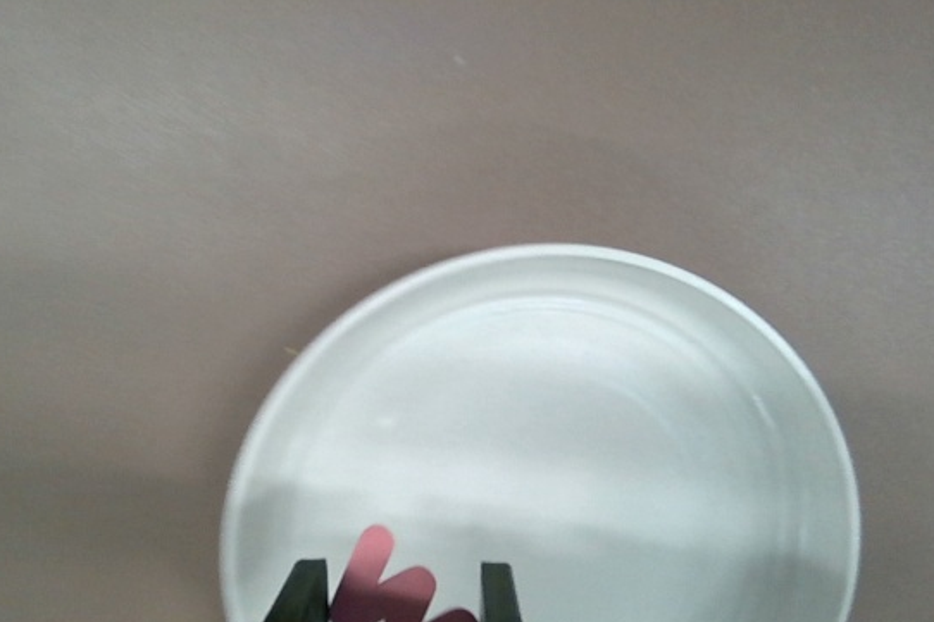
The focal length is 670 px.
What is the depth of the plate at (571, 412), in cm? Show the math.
Actual size ≈ 19.4 cm
Edge pixels: (223, 537), (850, 467)
Apparent size = √((850 − 223)² + (537 − 467)²) = 631 px
Depth = focal length × actual size / apparent size = 670 × 19.4 / 631 = 20.6 cm
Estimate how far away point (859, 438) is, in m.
0.232
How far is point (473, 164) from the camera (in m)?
0.215
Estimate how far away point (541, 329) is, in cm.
21.4
